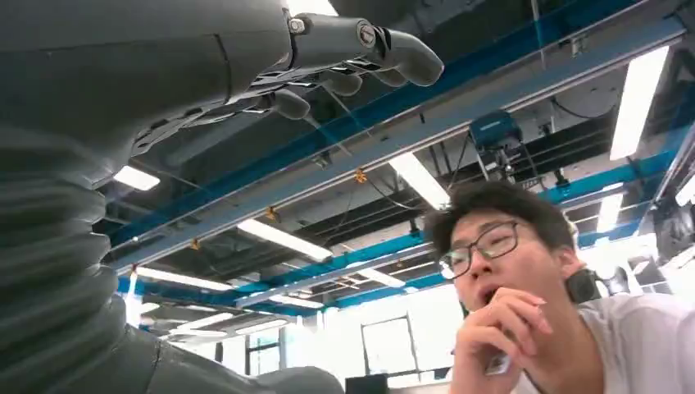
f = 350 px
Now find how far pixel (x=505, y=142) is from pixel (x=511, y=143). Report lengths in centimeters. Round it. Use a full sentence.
A string stretched from pixel (x=511, y=143) to pixel (x=505, y=142) would measure 4 cm.

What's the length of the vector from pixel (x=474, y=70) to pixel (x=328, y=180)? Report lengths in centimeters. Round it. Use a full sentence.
Going straight from pixel (x=474, y=70) to pixel (x=328, y=180) covers 133 cm.

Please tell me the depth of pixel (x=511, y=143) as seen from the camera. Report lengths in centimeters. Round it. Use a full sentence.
The camera is separated from pixel (x=511, y=143) by 209 cm.

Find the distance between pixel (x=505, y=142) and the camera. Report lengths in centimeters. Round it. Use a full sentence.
Along the camera's viewing axis, pixel (x=505, y=142) is 209 cm out.

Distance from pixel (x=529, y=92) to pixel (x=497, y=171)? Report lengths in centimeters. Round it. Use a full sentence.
The distance of pixel (x=497, y=171) from pixel (x=529, y=92) is about 59 cm.

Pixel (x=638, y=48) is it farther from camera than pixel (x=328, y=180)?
No.

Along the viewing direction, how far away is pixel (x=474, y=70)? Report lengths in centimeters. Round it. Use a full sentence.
Seen from the camera, pixel (x=474, y=70) lies at a depth of 220 cm.

